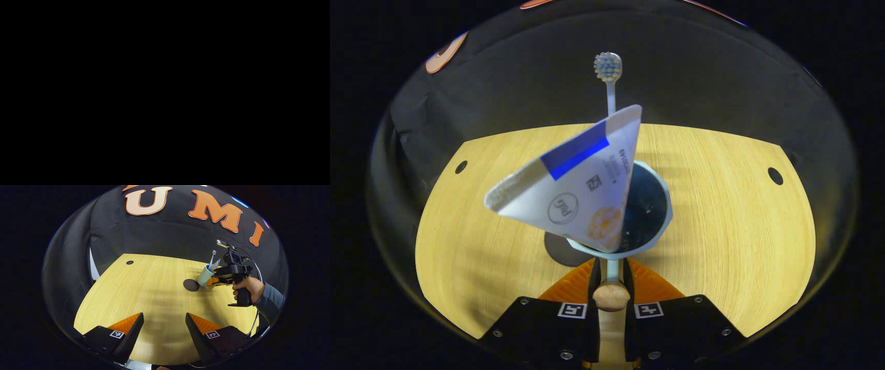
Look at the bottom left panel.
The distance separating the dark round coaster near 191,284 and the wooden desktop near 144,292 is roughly 239 millimeters.
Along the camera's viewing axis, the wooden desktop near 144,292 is 349 millimeters out.
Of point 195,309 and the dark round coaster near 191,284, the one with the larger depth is the dark round coaster near 191,284.
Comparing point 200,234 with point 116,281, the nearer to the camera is point 116,281.
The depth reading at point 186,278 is 451 millimeters.
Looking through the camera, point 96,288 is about 315 millimeters away.
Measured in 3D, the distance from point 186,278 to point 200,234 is 345 millimeters.
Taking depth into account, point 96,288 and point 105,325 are 222 millimeters apart.
